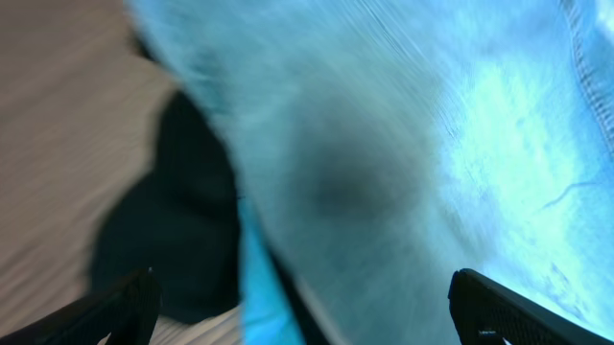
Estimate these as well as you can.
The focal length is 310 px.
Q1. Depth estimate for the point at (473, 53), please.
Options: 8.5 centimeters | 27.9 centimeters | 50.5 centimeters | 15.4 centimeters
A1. 15.4 centimeters

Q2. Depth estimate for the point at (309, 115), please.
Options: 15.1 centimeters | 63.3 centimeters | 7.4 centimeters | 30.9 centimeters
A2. 15.1 centimeters

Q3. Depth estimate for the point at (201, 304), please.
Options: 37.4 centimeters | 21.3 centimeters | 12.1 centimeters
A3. 21.3 centimeters

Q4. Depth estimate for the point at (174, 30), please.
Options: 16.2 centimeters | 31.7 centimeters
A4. 16.2 centimeters

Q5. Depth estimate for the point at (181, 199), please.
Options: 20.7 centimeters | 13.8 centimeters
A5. 20.7 centimeters

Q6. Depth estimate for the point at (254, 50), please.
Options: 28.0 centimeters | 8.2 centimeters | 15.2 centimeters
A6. 15.2 centimeters

